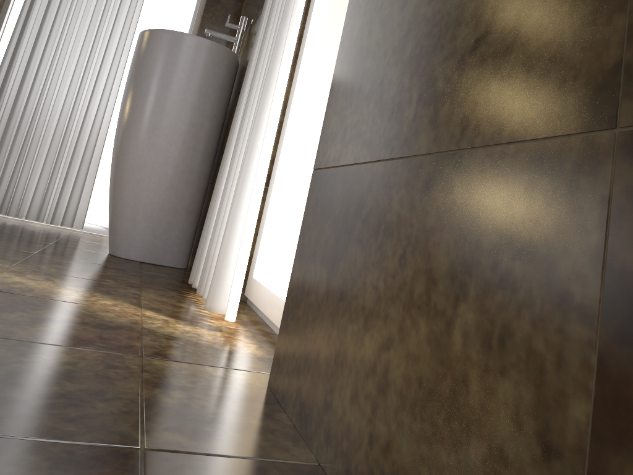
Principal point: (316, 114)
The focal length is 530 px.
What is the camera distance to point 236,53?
239cm

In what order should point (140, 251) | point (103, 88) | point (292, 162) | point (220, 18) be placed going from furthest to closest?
point (220, 18) > point (103, 88) > point (140, 251) > point (292, 162)

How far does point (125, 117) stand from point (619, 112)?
2.00 m

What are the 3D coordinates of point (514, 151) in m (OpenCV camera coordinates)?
(0.16, 0.03, 0.43)

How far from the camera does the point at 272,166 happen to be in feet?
5.68

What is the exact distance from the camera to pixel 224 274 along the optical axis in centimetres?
121

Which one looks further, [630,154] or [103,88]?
[103,88]

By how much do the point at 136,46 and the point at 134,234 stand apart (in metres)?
0.76

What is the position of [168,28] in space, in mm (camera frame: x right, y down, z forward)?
(-1116, -651, 4028)

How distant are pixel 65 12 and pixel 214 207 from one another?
1779mm

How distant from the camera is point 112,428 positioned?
0.59m

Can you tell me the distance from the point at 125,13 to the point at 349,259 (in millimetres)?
2547

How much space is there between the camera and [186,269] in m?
2.15

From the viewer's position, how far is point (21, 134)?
103 inches

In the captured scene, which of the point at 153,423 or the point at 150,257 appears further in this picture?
the point at 150,257

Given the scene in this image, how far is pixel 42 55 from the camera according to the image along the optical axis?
2.68 metres

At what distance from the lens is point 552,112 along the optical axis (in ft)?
1.31

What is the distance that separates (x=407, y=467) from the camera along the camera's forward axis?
17.9 inches

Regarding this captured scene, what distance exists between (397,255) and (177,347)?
593 millimetres

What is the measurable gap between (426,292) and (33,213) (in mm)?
2550

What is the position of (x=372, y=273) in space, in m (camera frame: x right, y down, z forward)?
(0.06, 0.18, 0.61)

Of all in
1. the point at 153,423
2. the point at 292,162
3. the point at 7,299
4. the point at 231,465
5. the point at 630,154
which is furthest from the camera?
the point at 292,162
